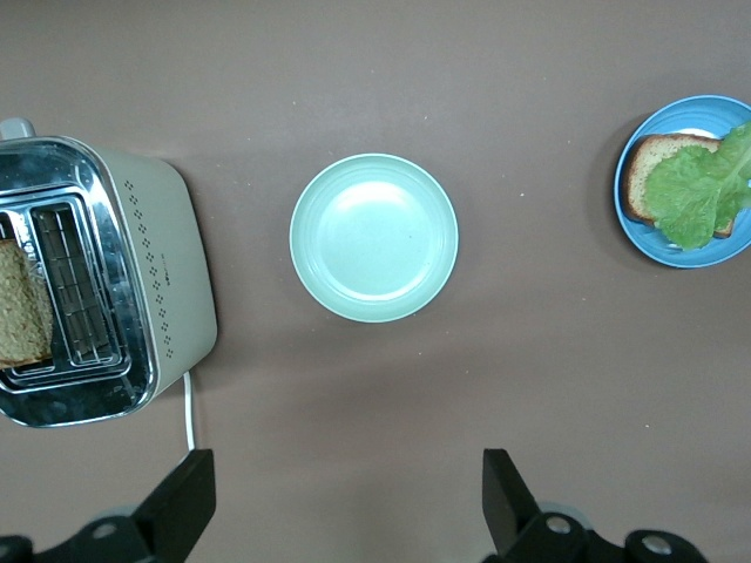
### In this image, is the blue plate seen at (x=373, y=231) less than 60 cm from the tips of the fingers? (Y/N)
Y.

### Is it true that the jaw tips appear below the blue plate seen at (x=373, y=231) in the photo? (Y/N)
Y.

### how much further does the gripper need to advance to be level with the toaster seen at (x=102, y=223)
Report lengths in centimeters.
Approx. 22.1 cm.

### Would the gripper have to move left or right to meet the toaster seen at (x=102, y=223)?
That's left.

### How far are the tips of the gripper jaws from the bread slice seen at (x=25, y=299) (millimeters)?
The fingertips are 372 mm from the bread slice seen at (x=25, y=299).

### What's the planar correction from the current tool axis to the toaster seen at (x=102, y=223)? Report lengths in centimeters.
The alignment correction needed for the toaster seen at (x=102, y=223) in the gripper's own frame is 22.1 cm to the left and 9.6 cm up.

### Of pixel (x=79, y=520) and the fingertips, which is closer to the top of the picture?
The fingertips are nearer the top of the picture than pixel (x=79, y=520).

